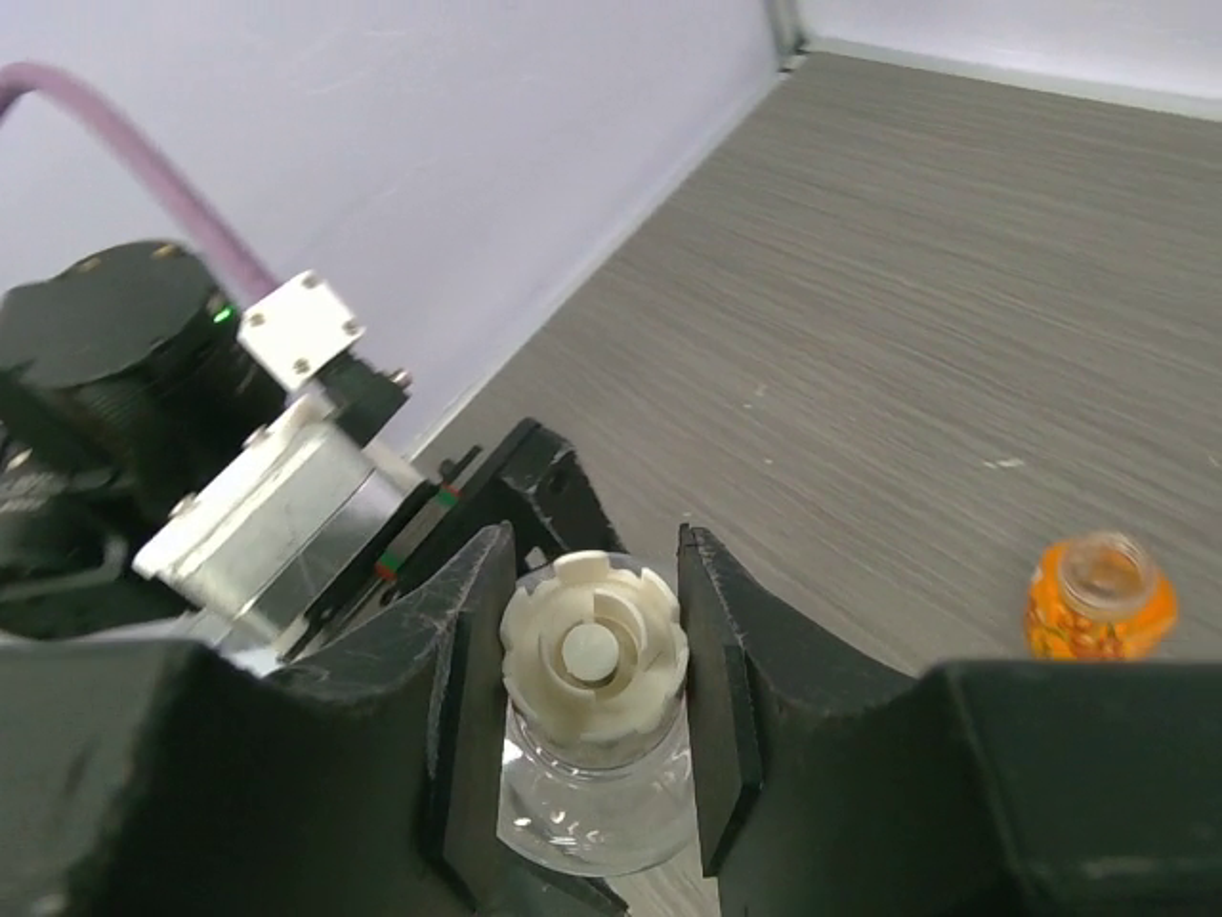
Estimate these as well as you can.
- Suppose a depth sensor's output is colored so far things are bright and near things are dark. Which of the orange bottle @ (1096, 595) or the cream-white cap @ (592, 648) shows up brighter?
- The orange bottle.
- If the two were slid sideways, each keeping its distance from the camera, until they overlapped in the picture, which of the cream-white cap @ (592, 648) or the orange bottle @ (1096, 595) would be on top?
- The cream-white cap.
- Suppose the cream-white cap @ (592, 648) stays put and the orange bottle @ (1096, 595) is blown toward it. Would the orange bottle @ (1096, 595) drift to the right in the photo?
- No.
- If a cloth is pulled across the picture starting from the left edge, which gets covered first: the orange bottle @ (1096, 595) or the cream-white cap @ (592, 648)?
- The cream-white cap.
